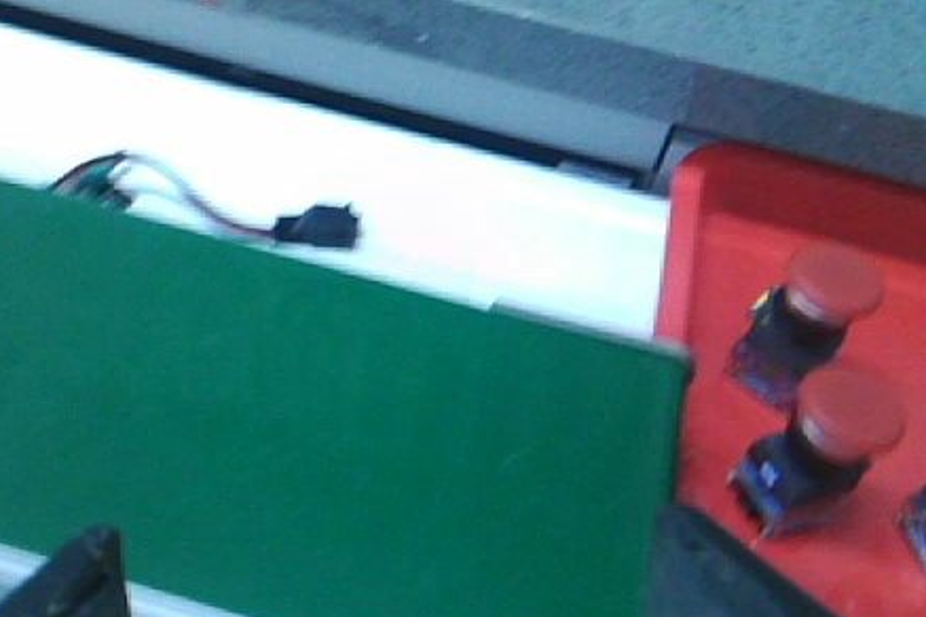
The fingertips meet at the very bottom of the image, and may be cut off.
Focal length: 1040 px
required lateral move for the red button at (853, 419)	Right.
forward fingertip travel left to the red button at (853, 419)	23.8 centimetres.
